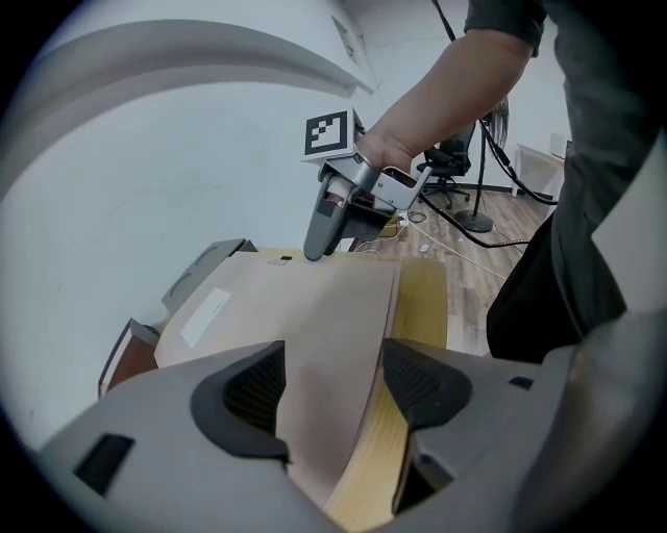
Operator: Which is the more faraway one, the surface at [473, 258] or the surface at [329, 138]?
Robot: The surface at [473, 258]
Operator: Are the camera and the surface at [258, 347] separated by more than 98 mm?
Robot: No
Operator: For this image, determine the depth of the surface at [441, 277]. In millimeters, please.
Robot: 203 mm
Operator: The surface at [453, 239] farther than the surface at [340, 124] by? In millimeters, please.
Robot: 1032 mm
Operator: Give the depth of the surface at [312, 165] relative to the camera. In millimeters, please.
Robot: 817 mm
